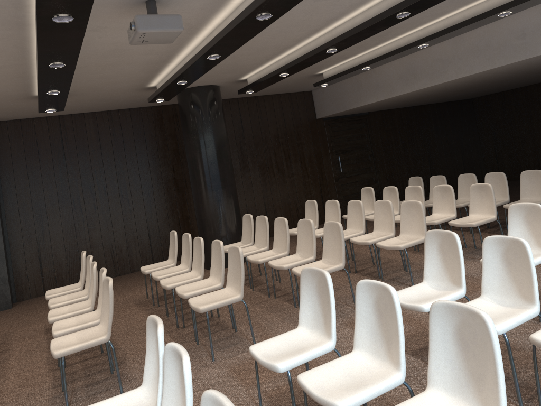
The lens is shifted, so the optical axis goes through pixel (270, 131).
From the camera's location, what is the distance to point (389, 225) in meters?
6.15

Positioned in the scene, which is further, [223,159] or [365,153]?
[365,153]

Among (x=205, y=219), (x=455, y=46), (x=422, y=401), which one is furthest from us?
(x=205, y=219)

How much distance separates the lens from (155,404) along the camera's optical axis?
8.33 feet

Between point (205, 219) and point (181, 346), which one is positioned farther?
point (205, 219)

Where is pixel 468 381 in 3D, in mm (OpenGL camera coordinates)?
(898, -1131, -2096)

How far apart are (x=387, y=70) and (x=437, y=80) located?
122 centimetres

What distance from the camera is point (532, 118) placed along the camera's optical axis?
12.0 m

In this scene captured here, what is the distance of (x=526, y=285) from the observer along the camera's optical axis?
3.07 metres

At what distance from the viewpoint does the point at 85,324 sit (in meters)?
4.31

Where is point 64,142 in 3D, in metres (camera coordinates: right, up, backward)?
(-3.82, -0.21, -8.59)

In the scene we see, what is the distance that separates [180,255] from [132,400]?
265 inches

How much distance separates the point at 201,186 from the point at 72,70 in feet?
12.2

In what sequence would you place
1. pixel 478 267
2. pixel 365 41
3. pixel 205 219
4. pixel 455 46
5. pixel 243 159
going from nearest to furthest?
pixel 478 267
pixel 365 41
pixel 455 46
pixel 205 219
pixel 243 159

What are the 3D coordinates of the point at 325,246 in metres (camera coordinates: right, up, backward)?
(0.63, -1.31, -5.26)

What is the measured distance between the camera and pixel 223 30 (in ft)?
14.5

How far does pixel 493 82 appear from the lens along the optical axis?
9288mm

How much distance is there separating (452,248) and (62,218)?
7082mm

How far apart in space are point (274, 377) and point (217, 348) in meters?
0.95

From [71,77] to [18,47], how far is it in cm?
67

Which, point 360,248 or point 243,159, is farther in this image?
point 243,159

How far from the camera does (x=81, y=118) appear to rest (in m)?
8.77

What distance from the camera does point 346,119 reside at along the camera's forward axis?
1149cm
